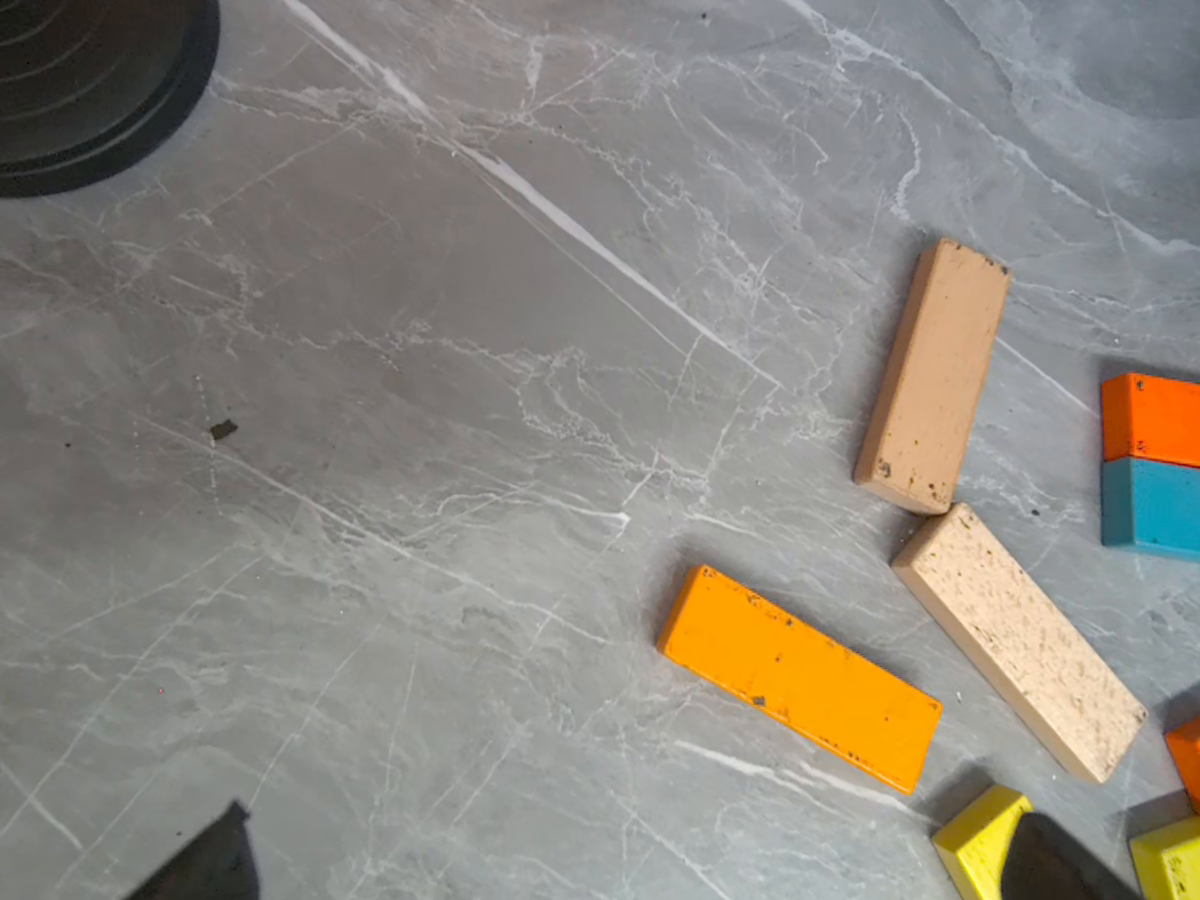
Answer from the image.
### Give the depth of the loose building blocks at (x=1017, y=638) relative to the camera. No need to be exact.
10 inches.

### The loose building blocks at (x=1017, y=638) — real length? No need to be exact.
4 inches.

